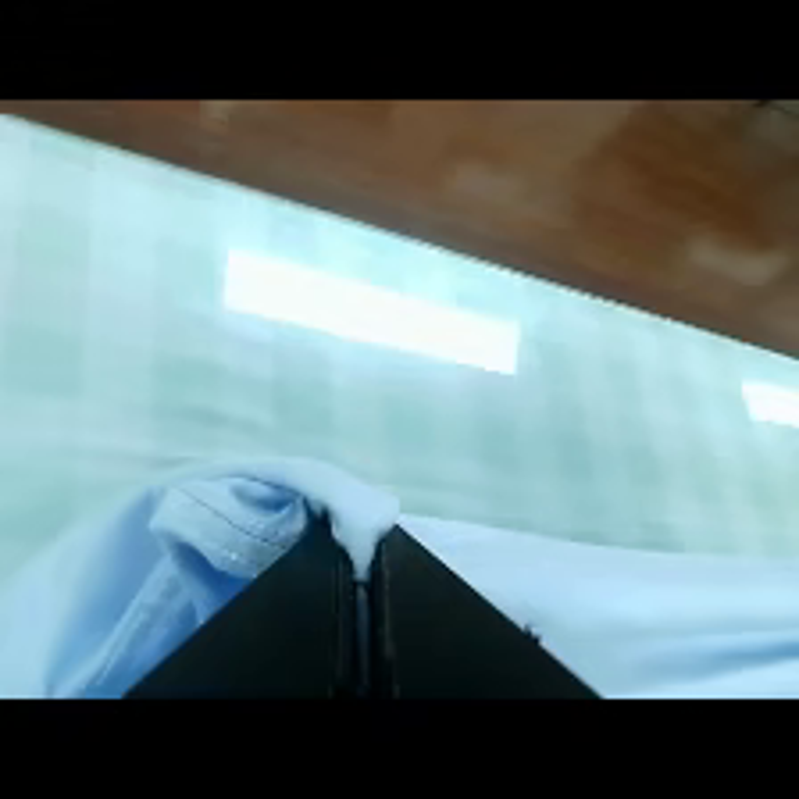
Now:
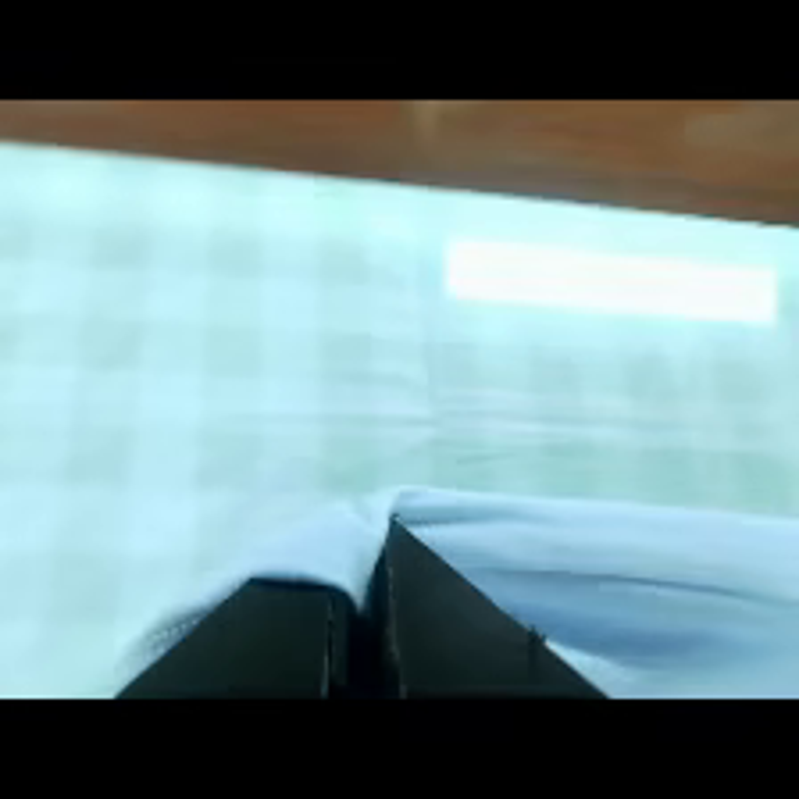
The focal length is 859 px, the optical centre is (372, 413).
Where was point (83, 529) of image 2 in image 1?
out of view
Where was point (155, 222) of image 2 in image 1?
out of view
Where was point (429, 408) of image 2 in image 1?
[263, 459]
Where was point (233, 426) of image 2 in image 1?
[30, 461]
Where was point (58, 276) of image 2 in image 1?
out of view
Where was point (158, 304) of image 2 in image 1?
out of view
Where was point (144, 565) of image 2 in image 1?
out of view
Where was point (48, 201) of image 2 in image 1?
out of view
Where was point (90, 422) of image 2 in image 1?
out of view
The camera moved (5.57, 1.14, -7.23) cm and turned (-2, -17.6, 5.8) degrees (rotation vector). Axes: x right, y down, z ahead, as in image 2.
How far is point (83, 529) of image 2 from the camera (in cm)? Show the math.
Same point in image 1: out of view, so can't triangulate
Depth by eye ≈ 48.5 cm
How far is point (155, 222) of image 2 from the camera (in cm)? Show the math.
Same point in image 1: out of view, so can't triangulate
Depth by eye ≈ 58.9 cm
